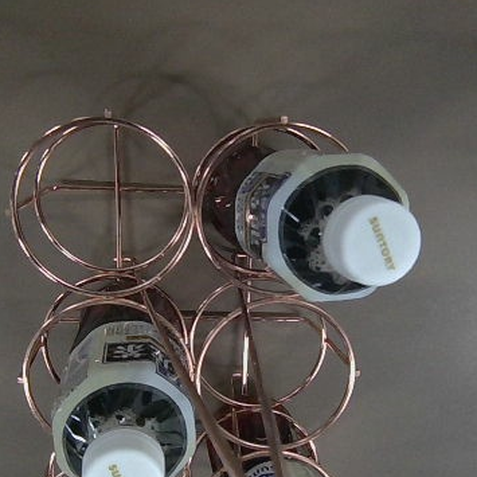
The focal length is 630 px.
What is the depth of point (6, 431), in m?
0.454
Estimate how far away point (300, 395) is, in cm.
46.4
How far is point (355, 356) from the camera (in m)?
0.458
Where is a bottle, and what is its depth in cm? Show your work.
Location: (122, 410)
Edges: (53, 412), (192, 412)
Apparent span = 192 - 53 = 139 px
Physical span ~ 6.1 cm
Distance = focal length * physical span / apparent span = 630 * 6.1 / 139 = 27.6 cm
